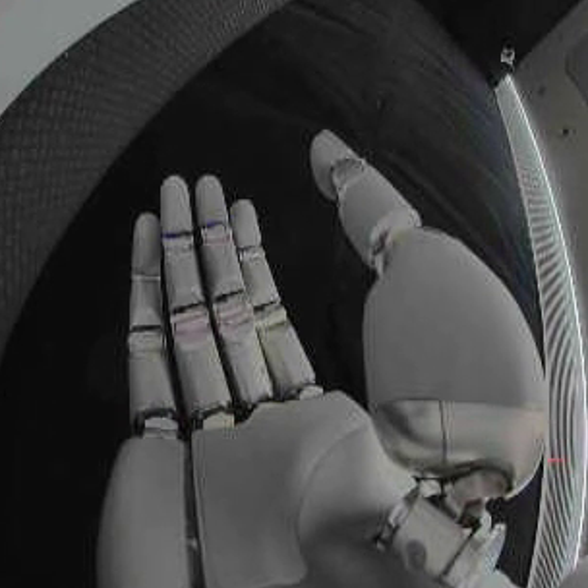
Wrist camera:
Q: Let me check the distance from the spot at pixel (111, 138) to the spot at pixel (111, 149). Answer in millimetres. Digits only.
A: 12
Q: Let me check the distance from the spot at pixel (157, 28) to the spot at pixel (167, 82). Answer in millimetres. Digits only.
A: 76
Q: Let me check the distance from the spot at pixel (132, 26) to the spot at pixel (202, 29). Answer in millimetres. Digits only.
A: 129
Q: Given the spot at pixel (111, 138) and the spot at pixel (202, 29), return the one farther from the camera.
A: spot at pixel (202, 29)
Q: What's the camera-distance offset of the spot at pixel (157, 28) beyond the spot at pixel (132, 26), in millimetres? Digits only.
A: 28
Q: what depth is the spot at pixel (167, 82) at
Answer in millimetres. Digits only.
A: 242
Q: Distance of the spot at pixel (111, 149) from the lens, in millimetres? Digits only.
A: 213
